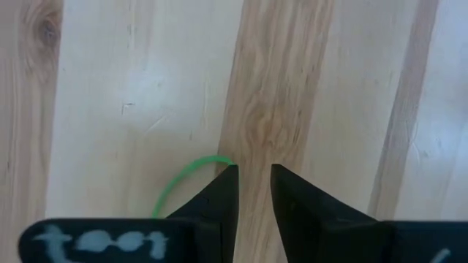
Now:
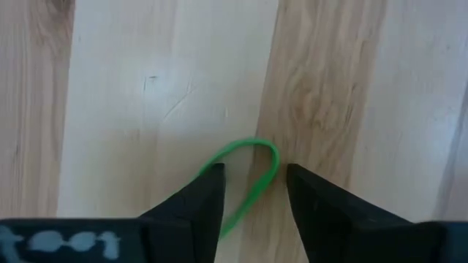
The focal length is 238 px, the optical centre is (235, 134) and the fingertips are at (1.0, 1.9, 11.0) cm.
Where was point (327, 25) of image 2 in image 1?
[277, 62]
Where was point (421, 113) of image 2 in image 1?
[355, 134]
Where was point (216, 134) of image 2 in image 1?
[184, 153]
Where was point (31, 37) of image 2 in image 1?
[21, 67]
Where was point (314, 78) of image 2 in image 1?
[267, 105]
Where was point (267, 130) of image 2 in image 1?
[227, 149]
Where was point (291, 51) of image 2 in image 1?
[247, 83]
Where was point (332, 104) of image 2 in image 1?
[282, 127]
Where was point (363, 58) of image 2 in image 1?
[307, 89]
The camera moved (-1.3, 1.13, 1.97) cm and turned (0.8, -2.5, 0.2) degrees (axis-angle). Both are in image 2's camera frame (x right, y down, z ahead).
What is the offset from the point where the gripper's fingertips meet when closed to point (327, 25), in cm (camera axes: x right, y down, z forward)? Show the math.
Same point in image 1: (277, 62)
Lens distortion: small
Without the rotation = (277, 62) rotated by (-0.8, 2.5, -0.2) degrees = (287, 65)
Shift in x = 287 - 327 = -40 px
Pixels from centre = 287 - 235 = 52 px
Depth = (focal length * move right - pixels from centre * move ahead) / shift = (238 * (-1.3) - 52 * 1.97) / (-40) = (-309.4 - 102.44) / (-40) = -411.84 / (-40) = 10.3 cm
Right of the camera = (x - centre x) * depth / focal length = (327 - 235) * 10.3 / 238 = 4.0 cm
Down from the camera = (y - centre y) * depth / focal length = (25 - 134) * 10.3 / 238 = -4.7 cm
From the fingertips = (right, down, depth) - fingertips = (4.0, -4.7, 10.3) - (1.0, 1.9, 11.0) = (3.0, -6.6, -0.7) cm
Would the fingertips close on that exact spot? no
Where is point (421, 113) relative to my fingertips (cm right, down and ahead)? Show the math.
Same point in image 1: (355, 134)
Lens distortion: small
Without the rotation = (355, 134) rotated by (-0.8, 2.5, -0.2) degrees = (368, 137)
Shift in x = 368 - 421 = -53 px
Pixels from centre = 368 - 235 = 133 px
Depth = (focal length * move right - pixels from centre * move ahead) / shift = (238 * (-1.3) - 133 * 1.97) / (-53) = (-309.4 - 262.01) / (-53) = -571.41 / (-53) = 10.8 cm
Right of the camera ~ 8.6 cm
Down from the camera ~ -0.9 cm
From the fingertips = (right, down, depth) - fingertips = (8.6, -0.9, 10.8) - (1.0, 1.9, 11.0) = (7.6, -2.8, -0.2) cm
Would the fingertips close on that exact spot? no
